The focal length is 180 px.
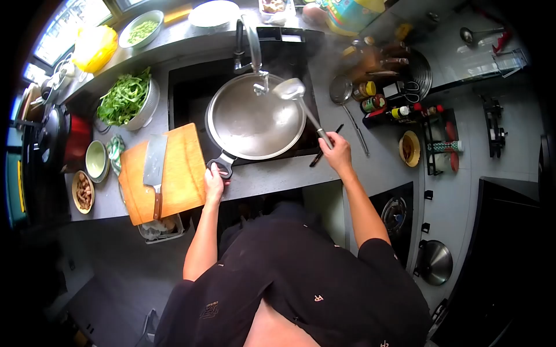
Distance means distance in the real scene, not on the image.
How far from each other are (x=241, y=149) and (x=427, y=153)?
0.958 metres

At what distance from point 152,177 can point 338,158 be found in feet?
2.132

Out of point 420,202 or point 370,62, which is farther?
point 420,202

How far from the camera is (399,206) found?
0.793 meters

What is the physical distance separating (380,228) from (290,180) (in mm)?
382

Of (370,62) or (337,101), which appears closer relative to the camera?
(370,62)

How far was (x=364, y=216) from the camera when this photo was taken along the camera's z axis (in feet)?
1.359

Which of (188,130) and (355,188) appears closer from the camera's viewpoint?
(355,188)

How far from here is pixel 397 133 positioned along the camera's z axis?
0.807 meters

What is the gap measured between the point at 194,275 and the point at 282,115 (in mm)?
644

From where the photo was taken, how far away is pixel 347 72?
0.632 meters

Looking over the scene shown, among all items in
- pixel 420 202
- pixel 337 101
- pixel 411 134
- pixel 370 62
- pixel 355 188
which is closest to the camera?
pixel 355 188

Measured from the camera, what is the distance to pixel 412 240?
91.7 centimetres

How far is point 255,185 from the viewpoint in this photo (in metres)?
0.656

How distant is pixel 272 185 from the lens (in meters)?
0.671

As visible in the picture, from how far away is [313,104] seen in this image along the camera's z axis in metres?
0.725

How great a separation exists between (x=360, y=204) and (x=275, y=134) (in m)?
0.434

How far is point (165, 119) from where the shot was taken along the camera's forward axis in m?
0.563

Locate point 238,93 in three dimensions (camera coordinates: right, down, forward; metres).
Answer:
(-0.164, -0.325, 0.641)

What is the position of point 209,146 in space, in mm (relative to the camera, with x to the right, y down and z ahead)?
(-342, -141, 813)

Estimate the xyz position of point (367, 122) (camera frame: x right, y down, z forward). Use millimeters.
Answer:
(422, -256, 756)

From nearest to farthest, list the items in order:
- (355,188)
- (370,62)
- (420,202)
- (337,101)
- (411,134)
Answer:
(355,188) < (370,62) < (337,101) < (411,134) < (420,202)

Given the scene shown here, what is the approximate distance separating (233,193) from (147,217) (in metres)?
0.375
